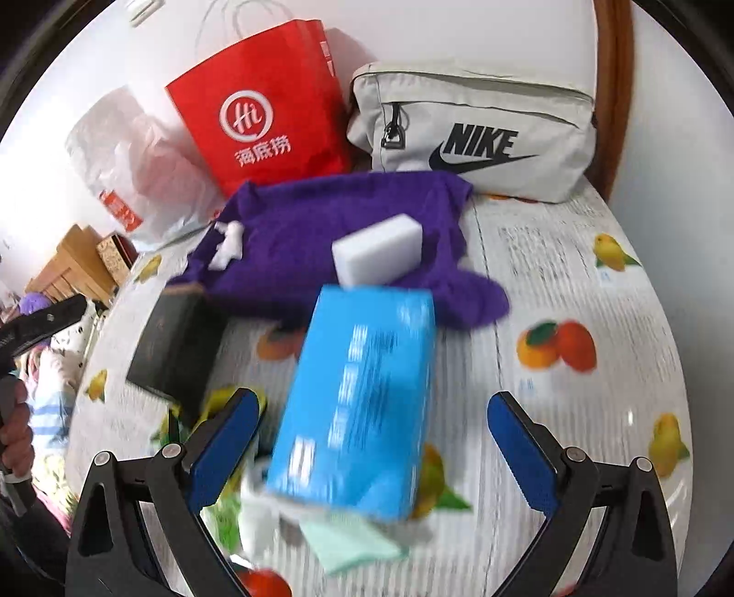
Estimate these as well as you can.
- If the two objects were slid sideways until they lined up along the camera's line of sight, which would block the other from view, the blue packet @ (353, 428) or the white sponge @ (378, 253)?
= the blue packet
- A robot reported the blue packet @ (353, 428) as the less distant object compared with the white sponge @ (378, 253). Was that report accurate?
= yes
